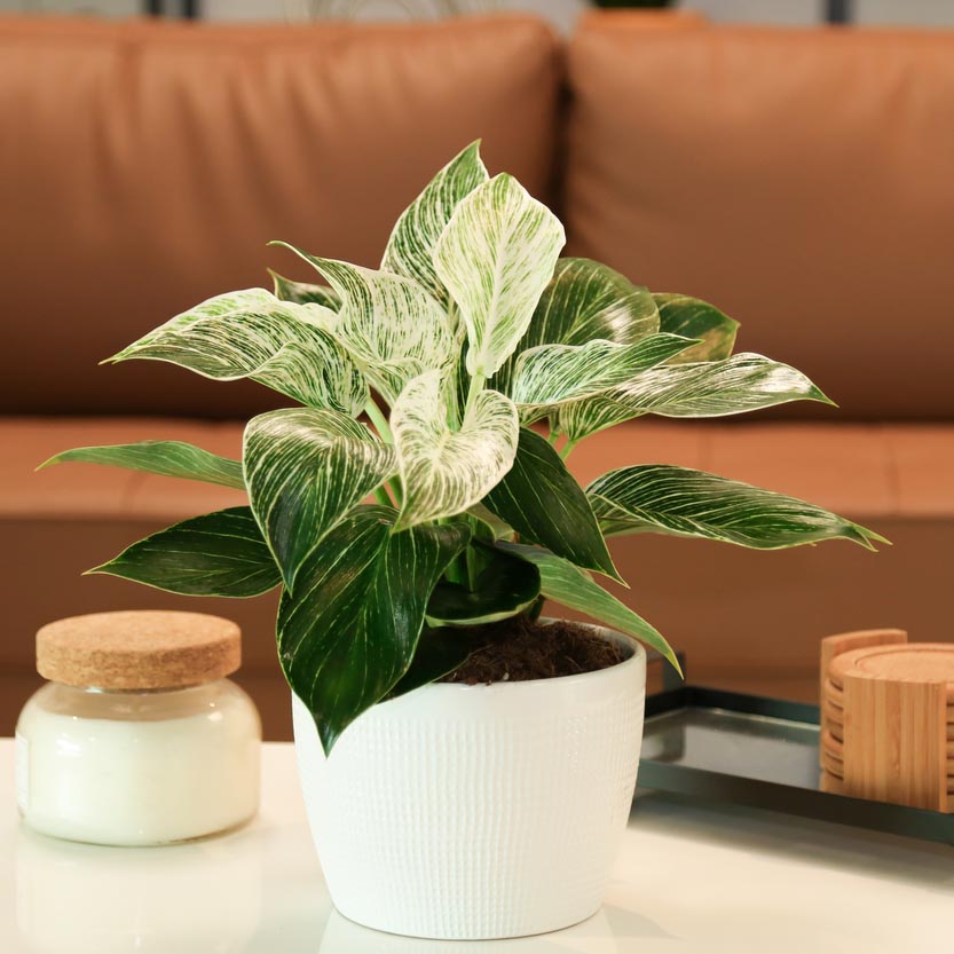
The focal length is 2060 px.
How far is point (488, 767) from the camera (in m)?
0.814
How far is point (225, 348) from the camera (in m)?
0.821
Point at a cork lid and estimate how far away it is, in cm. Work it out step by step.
Position in the image: (138, 651)
Opposite edges: (37, 653), (241, 646)
Apparent size = sqrt((241 - 37)^2 + (653 - 646)^2) = 204 px
Real size: about 9.3 cm
Distance from the camera = focal length * real size / apparent size = 2060 * 9.3 / 204 = 93.9 cm
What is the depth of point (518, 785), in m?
0.817
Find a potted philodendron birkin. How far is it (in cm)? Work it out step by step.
Position in the image: (460, 544)
Opposite edges: (460, 155), (460, 933)
Apparent size = 933 - 155 = 778 px
Real size: about 31.1 cm
Distance from the camera = focal length * real size / apparent size = 2060 * 31.1 / 778 = 82.3 cm
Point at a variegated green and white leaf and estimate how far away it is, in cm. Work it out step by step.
Position in the image: (712, 510)
Opposite edges: (586, 491), (882, 537)
Apparent size = sqrt((882 - 586)^2 + (537 - 491)^2) = 300 px
Real size: about 12.4 cm
Distance from the camera = focal length * real size / apparent size = 2060 * 12.4 / 300 = 85.1 cm
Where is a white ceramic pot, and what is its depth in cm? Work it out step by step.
Position in the image: (479, 802)
Opposite edges: (321, 857), (640, 740)
Apparent size = sqrt((640 - 321)^2 + (857 - 740)^2) = 340 px
Real size: about 13.6 cm
Distance from the camera = focal length * real size / apparent size = 2060 * 13.6 / 340 = 82.4 cm
